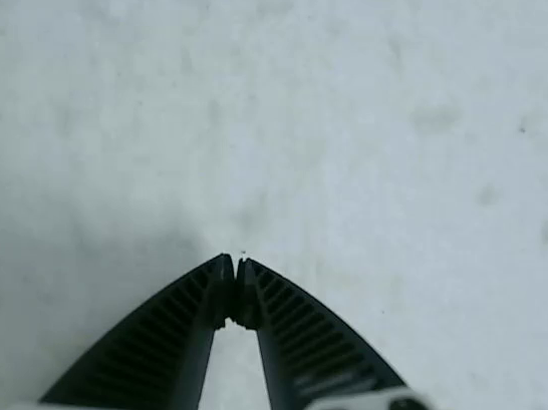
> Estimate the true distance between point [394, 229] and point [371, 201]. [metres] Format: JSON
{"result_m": 0.015}
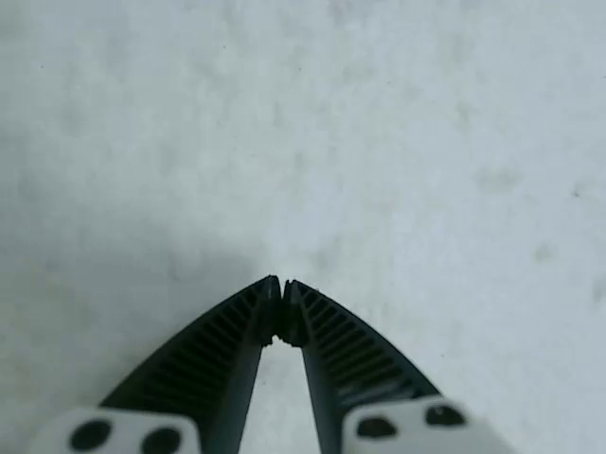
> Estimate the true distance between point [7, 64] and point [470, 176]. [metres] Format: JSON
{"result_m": 0.183}
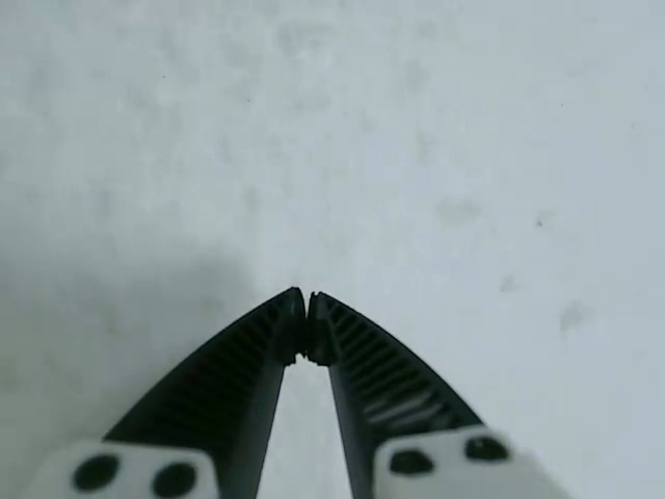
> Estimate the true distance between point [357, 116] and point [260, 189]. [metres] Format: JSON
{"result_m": 0.053}
